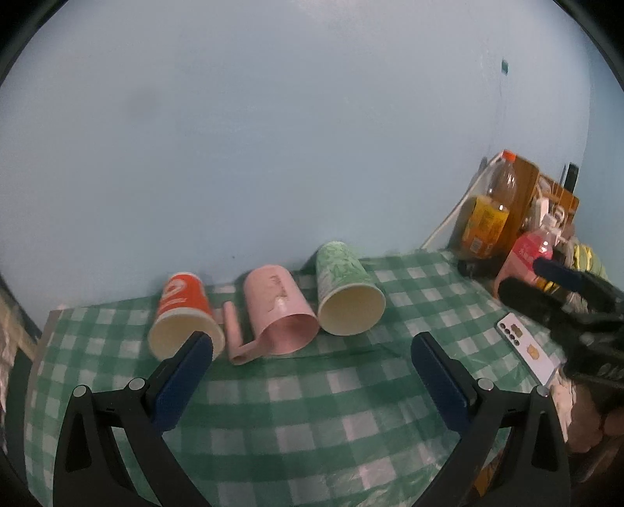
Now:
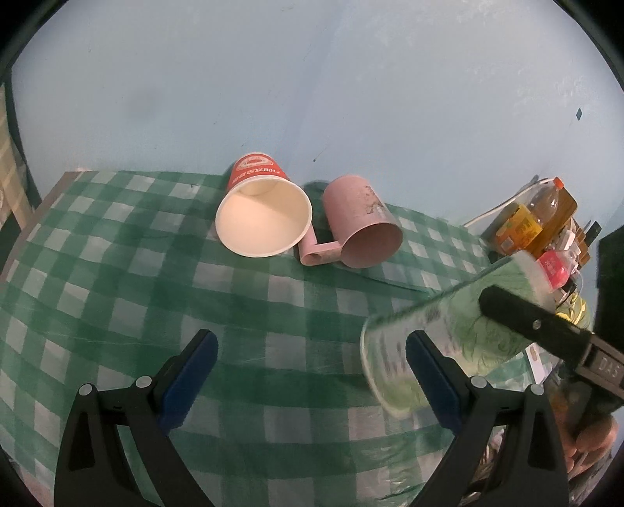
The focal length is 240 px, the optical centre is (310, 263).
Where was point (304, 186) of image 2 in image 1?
[236, 280]
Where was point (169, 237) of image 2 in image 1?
[133, 363]
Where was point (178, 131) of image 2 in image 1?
[116, 268]
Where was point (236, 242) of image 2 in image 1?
hidden
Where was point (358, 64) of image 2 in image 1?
[226, 156]
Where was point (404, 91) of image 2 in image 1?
[284, 157]
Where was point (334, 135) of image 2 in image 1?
[238, 230]
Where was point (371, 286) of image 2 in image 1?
[305, 366]
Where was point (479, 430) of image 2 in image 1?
on the gripper
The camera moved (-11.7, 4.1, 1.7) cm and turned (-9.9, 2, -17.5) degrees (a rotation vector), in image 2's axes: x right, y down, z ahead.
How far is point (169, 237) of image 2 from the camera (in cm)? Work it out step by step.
In image 1: (133, 363)
Lens distortion: too large to triangulate
Estimated depth: about 21.8 cm
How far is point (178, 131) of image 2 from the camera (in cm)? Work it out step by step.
In image 1: (116, 268)
Lens distortion: too large to triangulate
Estimated depth: about 24.3 cm
